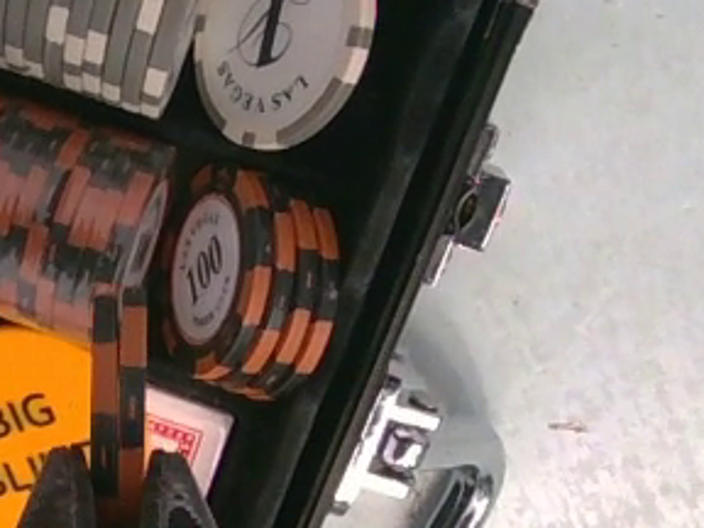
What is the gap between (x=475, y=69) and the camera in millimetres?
175

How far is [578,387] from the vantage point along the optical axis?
0.744ft

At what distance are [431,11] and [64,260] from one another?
70mm

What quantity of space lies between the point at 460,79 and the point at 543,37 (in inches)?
1.57

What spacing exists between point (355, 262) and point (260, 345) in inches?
0.83

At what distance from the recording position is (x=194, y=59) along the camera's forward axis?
19.5 centimetres

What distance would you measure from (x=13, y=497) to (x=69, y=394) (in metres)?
0.027

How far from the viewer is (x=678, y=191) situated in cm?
21.6

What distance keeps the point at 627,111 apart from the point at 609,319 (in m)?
0.041

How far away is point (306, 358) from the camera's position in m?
0.179

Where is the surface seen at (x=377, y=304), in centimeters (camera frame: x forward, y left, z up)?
(18.5, -0.3, -0.7)

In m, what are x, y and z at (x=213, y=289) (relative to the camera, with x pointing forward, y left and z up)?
(0.182, 0.024, -0.004)

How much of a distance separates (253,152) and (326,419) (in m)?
0.049

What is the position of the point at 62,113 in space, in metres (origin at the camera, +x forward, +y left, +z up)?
(0.182, 0.051, 0.027)

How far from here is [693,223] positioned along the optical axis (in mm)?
218

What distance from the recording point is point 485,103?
176 millimetres

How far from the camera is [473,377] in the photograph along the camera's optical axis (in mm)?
226

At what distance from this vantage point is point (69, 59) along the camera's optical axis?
0.166 meters
